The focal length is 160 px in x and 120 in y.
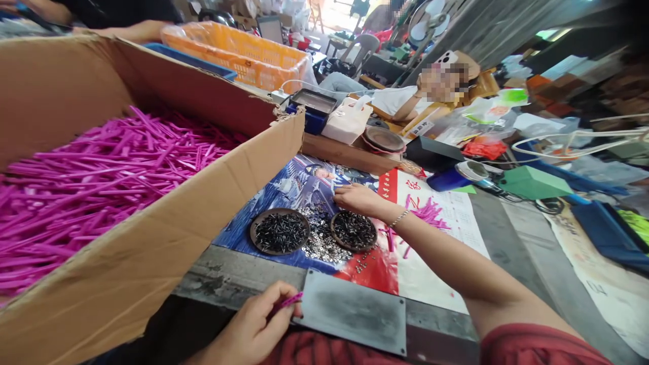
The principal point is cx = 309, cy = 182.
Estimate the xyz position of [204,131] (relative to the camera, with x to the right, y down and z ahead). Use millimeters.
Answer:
(-235, -151, 356)

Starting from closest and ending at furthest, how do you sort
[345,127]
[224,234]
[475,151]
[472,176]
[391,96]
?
[224,234] < [345,127] < [472,176] < [475,151] < [391,96]

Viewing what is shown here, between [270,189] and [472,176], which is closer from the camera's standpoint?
[270,189]

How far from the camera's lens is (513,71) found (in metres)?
1.15

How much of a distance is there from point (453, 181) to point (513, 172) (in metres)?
0.39

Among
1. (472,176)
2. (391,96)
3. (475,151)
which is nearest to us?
(472,176)

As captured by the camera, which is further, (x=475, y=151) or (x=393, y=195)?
(x=475, y=151)

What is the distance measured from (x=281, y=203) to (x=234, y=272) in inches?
7.21

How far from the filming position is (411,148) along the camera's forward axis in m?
0.56

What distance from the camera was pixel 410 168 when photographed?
536mm

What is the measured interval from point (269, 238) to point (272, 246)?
21 millimetres

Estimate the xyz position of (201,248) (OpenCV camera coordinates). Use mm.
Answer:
(-135, 109, 199)

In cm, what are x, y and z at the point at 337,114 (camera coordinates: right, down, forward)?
(6.2, -20.6, 36.5)

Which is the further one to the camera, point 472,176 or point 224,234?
point 472,176

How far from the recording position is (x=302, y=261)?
31.0 centimetres

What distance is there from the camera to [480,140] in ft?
2.33

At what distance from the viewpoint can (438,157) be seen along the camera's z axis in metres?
0.53

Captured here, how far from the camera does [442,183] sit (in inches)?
20.94

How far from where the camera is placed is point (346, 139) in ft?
1.32

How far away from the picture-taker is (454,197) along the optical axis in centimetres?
54.8

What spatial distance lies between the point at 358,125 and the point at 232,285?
0.48m

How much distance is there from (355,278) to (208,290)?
10.24 inches

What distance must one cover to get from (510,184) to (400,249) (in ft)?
2.23
